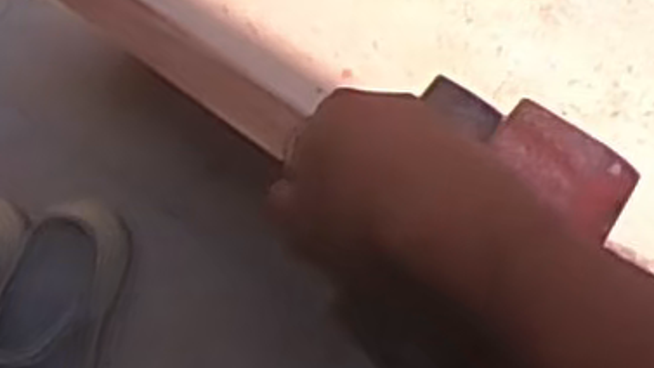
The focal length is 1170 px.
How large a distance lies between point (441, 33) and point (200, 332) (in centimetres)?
40.6

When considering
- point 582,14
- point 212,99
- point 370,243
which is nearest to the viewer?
point 370,243

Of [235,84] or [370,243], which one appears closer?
[370,243]

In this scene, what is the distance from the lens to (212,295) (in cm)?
124.8

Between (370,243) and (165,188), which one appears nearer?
(370,243)

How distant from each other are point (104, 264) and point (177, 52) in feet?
1.59

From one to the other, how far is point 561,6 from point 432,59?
0.14 m

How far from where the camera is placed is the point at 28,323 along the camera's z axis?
3.913 ft

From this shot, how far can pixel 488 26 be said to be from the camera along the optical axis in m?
1.19

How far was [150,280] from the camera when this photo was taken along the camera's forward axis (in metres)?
1.25

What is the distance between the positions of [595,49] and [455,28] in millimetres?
144

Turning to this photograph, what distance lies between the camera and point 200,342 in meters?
1.26

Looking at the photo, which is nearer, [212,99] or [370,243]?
[370,243]

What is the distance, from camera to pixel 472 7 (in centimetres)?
119.5

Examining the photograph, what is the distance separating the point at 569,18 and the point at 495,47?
81mm

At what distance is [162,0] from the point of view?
4.087 feet

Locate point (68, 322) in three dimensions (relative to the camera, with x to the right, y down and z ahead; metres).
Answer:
(-0.266, 0.142, 1.215)

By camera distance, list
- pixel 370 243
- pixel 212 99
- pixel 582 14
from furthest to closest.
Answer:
pixel 582 14 > pixel 212 99 > pixel 370 243

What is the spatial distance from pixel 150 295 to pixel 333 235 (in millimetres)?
787

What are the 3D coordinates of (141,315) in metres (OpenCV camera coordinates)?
(-0.197, 0.139, 1.251)

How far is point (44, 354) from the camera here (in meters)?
1.20

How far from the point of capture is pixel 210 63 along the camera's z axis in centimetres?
80.2

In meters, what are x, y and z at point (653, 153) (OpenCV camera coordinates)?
(0.327, -0.030, 1.162)
